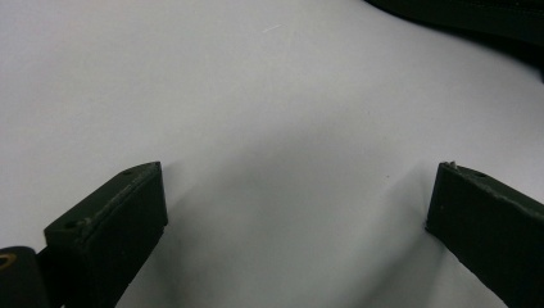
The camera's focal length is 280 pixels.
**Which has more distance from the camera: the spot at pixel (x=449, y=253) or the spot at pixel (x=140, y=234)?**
My answer is the spot at pixel (x=449, y=253).

